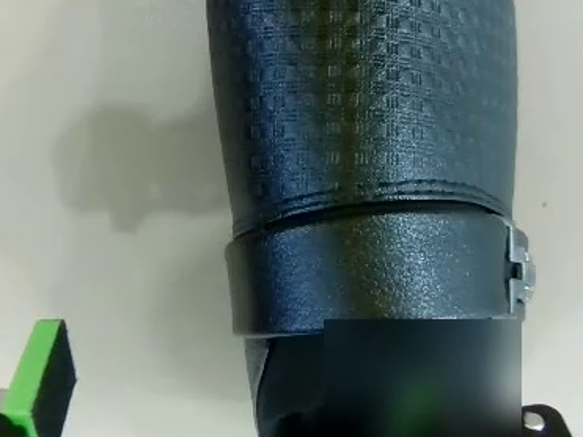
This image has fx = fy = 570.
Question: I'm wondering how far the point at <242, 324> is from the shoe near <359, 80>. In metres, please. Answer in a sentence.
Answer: I get 0.059 m.

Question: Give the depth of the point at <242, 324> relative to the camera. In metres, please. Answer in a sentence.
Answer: It's roughly 0.127 m from the lens.

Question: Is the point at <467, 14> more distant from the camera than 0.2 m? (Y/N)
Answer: N

